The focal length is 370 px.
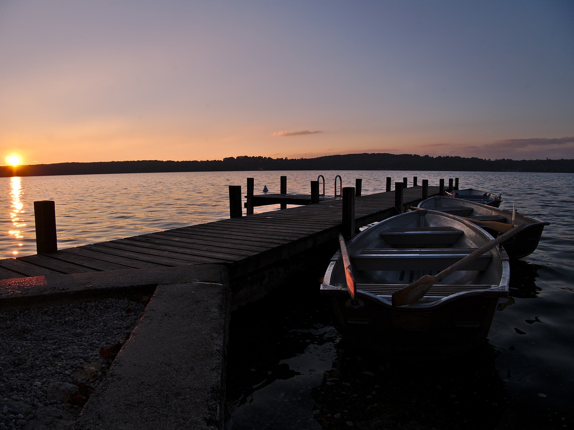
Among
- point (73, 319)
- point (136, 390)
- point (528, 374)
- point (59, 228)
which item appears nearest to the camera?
point (136, 390)

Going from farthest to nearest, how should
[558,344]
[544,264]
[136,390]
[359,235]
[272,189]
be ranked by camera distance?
[272,189] → [544,264] → [359,235] → [558,344] → [136,390]

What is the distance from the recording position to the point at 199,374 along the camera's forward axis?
2150 mm

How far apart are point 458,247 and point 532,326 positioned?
171cm

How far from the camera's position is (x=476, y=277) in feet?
17.3

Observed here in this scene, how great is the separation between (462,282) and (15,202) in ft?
130

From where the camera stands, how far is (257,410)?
3.43m

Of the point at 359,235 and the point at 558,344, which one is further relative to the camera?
the point at 359,235

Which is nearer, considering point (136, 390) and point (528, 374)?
point (136, 390)

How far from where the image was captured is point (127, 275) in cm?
380

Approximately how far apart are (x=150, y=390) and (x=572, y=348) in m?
5.12

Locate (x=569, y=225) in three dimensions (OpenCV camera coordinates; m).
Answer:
(12.09, 0.43, 15.77)

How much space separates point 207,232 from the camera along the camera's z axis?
6824 mm

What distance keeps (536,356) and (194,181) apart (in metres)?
77.0

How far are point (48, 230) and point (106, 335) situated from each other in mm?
2989

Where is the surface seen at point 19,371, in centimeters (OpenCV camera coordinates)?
(-166, 98, 229)

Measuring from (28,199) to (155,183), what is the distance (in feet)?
101

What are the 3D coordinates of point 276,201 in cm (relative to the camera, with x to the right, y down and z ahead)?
(-45, -57, 1581)

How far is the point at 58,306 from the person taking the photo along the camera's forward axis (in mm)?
3256

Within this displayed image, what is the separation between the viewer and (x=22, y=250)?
12977 mm

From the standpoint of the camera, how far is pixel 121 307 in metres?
3.26

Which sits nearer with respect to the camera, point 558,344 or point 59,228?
point 558,344

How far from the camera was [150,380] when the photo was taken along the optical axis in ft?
6.80
